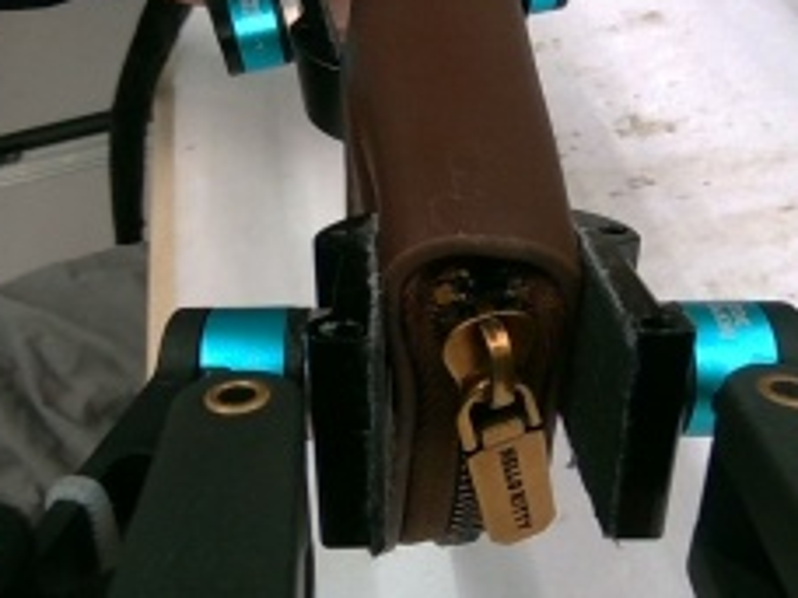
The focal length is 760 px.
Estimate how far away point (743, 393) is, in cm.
7.7
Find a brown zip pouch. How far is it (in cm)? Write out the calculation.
Position in the image: (453, 155)
Edge pixels: (378, 227), (569, 207)
Apparent size = sqrt((569 - 378)**2 + (227 - 207)**2) = 192 px
Actual size ~ 2.6 cm
Distance = focal length * actual size / apparent size = 760 * 2.6 / 192 = 10.3 cm
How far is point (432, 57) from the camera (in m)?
0.117
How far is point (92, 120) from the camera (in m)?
1.688
